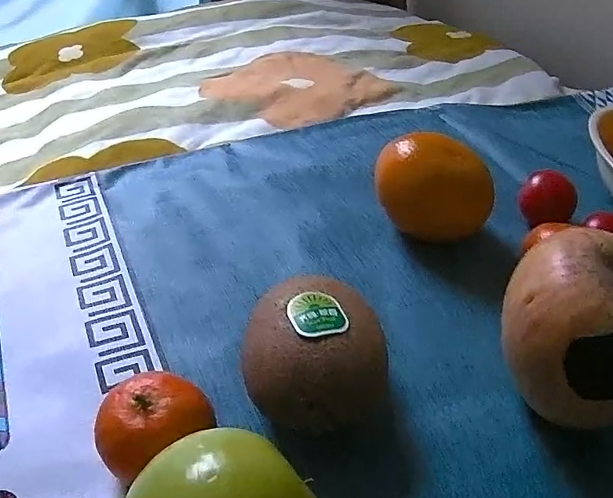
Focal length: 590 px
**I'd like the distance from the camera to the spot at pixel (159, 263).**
roughly 26.5 cm

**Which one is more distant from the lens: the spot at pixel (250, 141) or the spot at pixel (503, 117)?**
the spot at pixel (503, 117)

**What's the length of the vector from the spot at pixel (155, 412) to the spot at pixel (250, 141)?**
roughly 22.7 cm

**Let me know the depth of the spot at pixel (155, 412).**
roughly 16.4 cm

